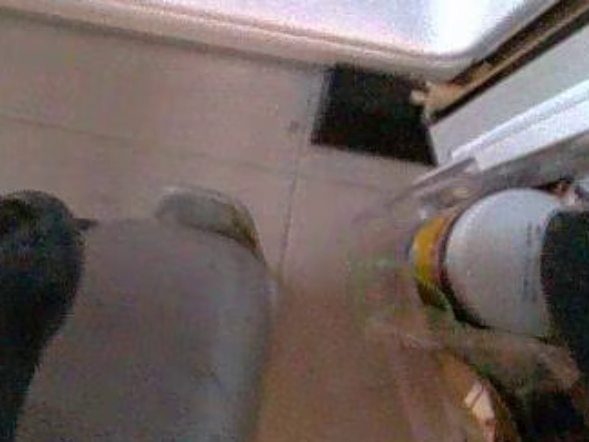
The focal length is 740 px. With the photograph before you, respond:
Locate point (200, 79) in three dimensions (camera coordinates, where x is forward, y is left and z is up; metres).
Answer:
(0.578, 0.075, 0.113)

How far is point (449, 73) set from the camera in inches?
20.21

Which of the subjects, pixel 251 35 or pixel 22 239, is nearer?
pixel 22 239

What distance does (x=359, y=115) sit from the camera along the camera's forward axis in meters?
0.565

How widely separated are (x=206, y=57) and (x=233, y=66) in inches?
0.91

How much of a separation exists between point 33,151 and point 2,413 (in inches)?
20.28

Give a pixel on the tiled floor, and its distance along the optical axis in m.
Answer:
(31, 113), 0.560 m

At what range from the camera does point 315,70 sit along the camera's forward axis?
0.589 metres

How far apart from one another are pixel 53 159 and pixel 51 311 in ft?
1.630

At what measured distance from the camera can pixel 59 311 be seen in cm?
9.9

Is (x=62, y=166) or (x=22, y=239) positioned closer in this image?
(x=22, y=239)

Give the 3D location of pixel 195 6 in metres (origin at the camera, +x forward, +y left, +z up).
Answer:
(0.515, 0.071, 0.154)

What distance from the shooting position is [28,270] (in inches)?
3.36

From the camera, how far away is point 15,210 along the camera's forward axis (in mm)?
87

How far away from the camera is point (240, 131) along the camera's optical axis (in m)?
0.585

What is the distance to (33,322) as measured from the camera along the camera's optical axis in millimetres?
90

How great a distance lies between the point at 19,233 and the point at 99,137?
50.4 centimetres
